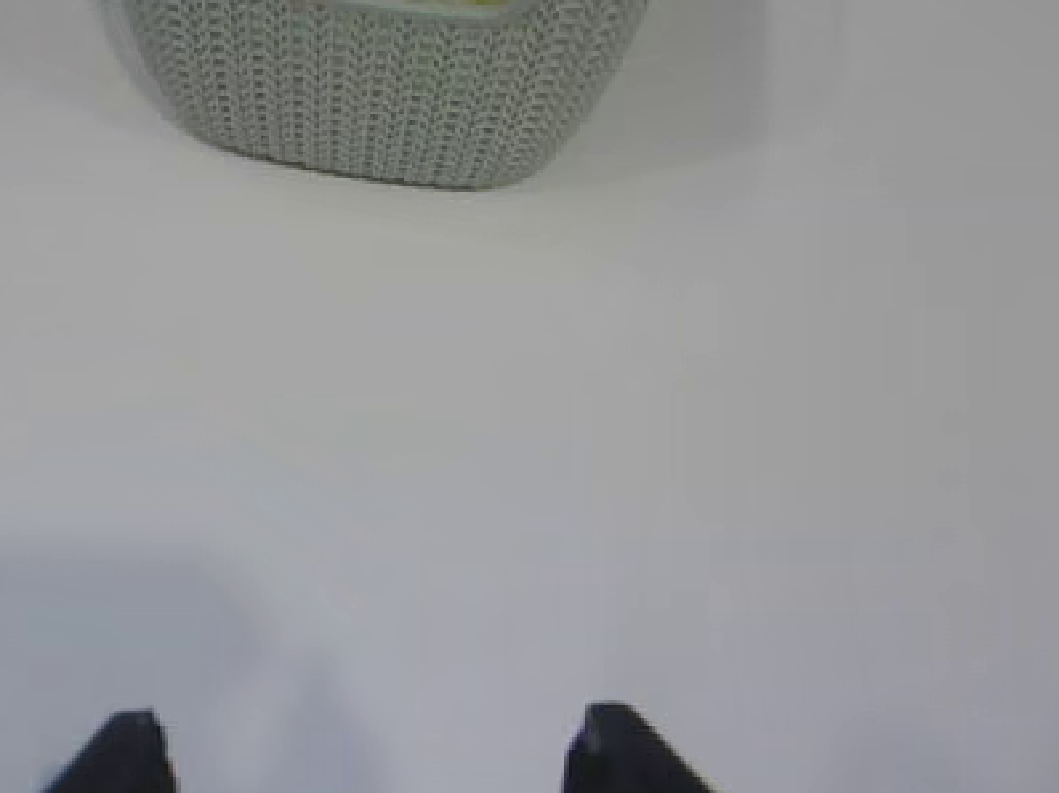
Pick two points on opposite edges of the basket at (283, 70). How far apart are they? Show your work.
Physical size ≈ 13.2 cm
Edge pixels: (137, 35), (631, 35)
Size in the image = 631 - 137 = 494 px
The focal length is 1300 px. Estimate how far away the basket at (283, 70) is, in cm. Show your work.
Distance from the camera = focal length · physical size / size in the image = 1300 · 13.2 / 494 = 34.7 cm
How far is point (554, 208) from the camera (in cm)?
38.8
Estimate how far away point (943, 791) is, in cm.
30.8
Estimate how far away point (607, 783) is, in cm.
10.0
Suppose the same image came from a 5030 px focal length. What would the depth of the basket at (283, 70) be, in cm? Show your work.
Distance from the camera = focal length · physical size / size in the image = 5030 · 13.2 / 494 = 134.4 cm
